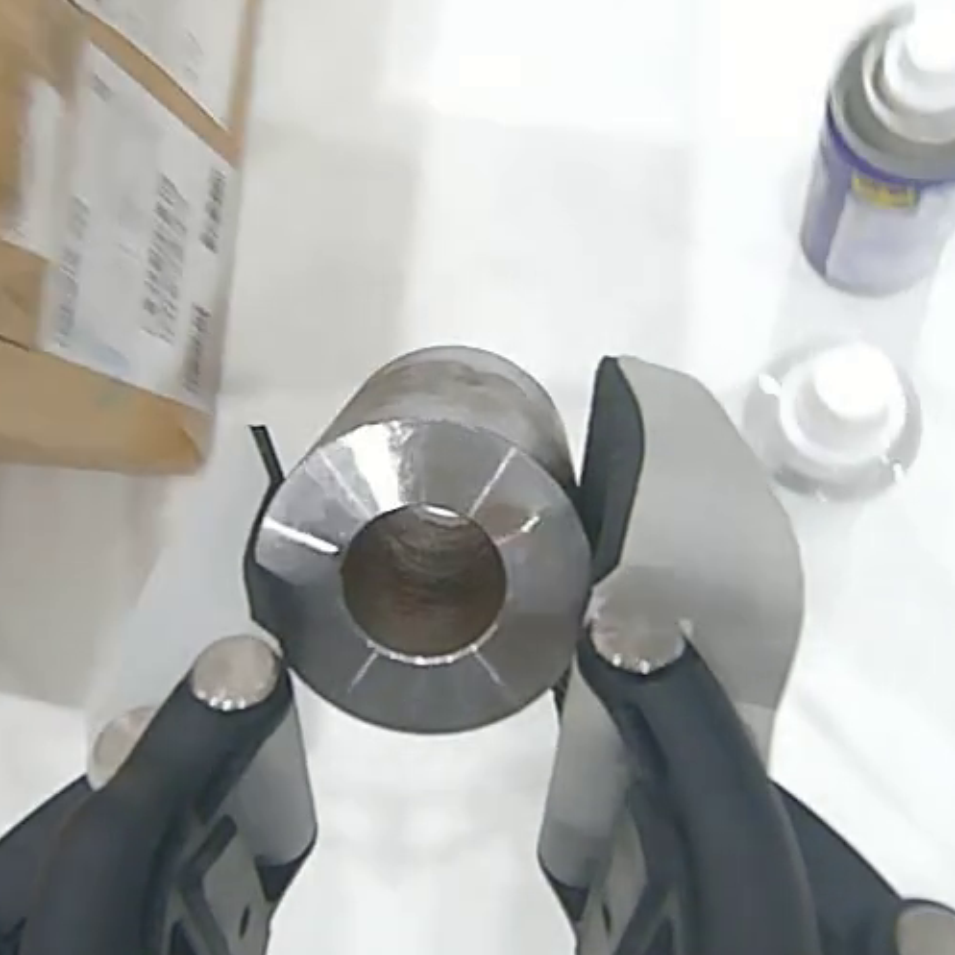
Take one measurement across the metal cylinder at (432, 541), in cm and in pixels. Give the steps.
Actual size ≈ 3.4 cm
Edges: (260, 577), (576, 512)
Size in the image = √((576 - 260)² + (577 - 512)²) = 323 px
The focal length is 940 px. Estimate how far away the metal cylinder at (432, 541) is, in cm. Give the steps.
Depth = focal length × actual size / size in the image = 940 × 3.4 / 323 = 9.9 cm
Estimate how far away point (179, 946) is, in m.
0.069
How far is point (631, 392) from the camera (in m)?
0.114
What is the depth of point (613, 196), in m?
0.337
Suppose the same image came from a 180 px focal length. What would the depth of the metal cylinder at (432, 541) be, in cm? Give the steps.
Depth = focal length × actual size / size in the image = 180 × 3.4 / 323 = 1.9 cm
